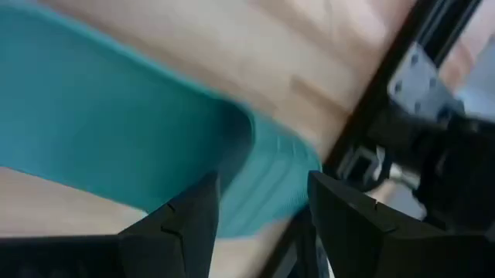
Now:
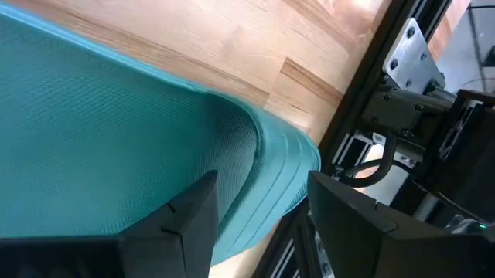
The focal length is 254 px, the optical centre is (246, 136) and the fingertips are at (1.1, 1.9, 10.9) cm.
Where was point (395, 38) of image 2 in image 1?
[397, 64]
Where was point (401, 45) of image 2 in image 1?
[404, 71]
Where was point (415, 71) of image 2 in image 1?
[423, 95]
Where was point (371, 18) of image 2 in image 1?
[376, 45]
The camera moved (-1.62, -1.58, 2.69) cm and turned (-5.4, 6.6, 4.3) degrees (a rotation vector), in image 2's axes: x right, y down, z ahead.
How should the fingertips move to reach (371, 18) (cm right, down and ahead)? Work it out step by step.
Same point in image 1: (376, 45)
Lens distortion: small
Without the rotation = (376, 45) rotated by (5.4, -6.6, -4.3) degrees = (337, 14)
Disparity in x = 337 − 371 = -34 px
Pixels from centre = 337 − 246 = 91 px
Depth = (focal length × move right − pixels from centre × move ahead) ÷ disparity = (254 × (-1.62) − 91 × 2.69) ÷ (-34) = (-411.48 − 244.79) ÷ (-34) = -656.27 ÷ (-34) = 19.3 cm
Right of the camera ≈ 9.7 cm
Down from the camera ≈ -9.1 cm
Offset = (right, down, depth) − fingertips = (9.7, -9.1, 19.3) − (1.1, 1.9, 10.9) = (8.6, -11.0, 8.4) cm
Between the fingers? no
